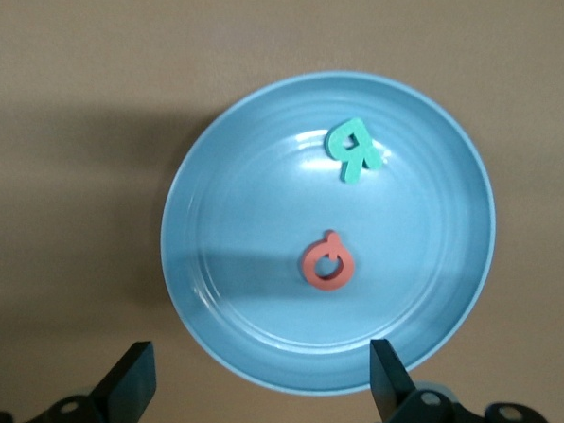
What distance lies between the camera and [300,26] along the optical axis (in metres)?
0.207

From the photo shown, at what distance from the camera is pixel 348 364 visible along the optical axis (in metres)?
0.241

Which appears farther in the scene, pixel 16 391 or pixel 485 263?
pixel 16 391

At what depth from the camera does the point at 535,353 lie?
10.57 inches

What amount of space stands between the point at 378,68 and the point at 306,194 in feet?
0.283

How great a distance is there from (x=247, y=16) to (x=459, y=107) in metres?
0.138

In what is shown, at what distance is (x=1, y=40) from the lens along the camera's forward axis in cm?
19.8

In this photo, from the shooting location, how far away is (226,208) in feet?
0.727

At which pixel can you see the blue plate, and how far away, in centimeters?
[219,191], 21.7 centimeters

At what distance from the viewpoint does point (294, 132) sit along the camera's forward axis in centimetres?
21.5

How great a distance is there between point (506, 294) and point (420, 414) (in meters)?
0.200

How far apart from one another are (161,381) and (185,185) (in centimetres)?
14.3

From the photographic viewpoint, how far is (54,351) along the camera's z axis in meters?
0.239

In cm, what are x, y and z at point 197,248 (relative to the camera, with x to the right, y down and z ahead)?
(-5.1, 2.2, 22.0)

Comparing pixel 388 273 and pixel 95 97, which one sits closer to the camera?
pixel 95 97

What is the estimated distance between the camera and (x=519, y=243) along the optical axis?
248mm

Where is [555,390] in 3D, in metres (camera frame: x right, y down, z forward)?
(0.211, 0.138, 0.277)

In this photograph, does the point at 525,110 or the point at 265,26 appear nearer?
the point at 265,26
